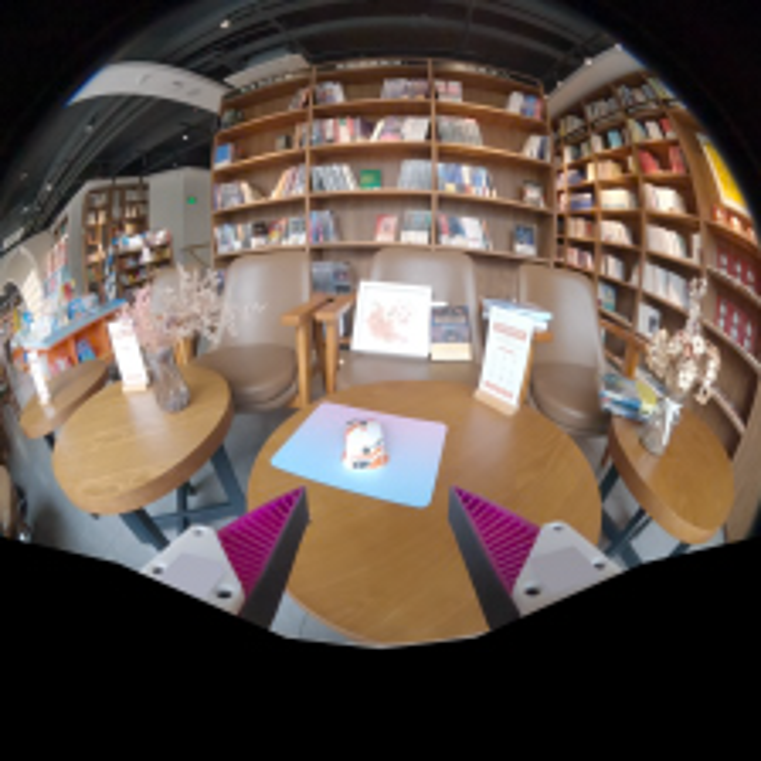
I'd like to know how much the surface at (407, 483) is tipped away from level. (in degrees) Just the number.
1
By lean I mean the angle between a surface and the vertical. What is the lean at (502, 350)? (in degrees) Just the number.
1
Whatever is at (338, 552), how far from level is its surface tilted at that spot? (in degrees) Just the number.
0
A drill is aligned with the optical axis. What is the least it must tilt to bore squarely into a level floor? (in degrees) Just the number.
62
